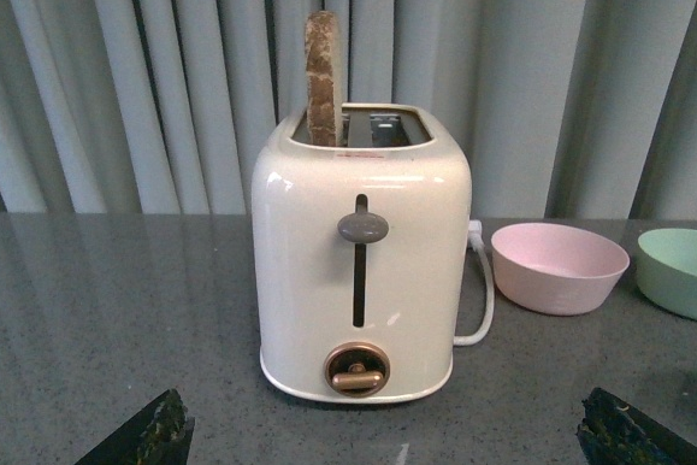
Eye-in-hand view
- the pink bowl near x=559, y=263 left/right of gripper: right
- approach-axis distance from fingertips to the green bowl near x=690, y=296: 10.5 inches
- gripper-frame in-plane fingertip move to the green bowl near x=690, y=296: 11.5 inches to the right, 5.2 inches down
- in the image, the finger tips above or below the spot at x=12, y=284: below
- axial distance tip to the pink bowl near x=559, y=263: 14.0 inches
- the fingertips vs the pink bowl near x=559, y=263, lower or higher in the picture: lower
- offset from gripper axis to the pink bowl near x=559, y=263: 8.7 inches to the right, 5.7 inches down
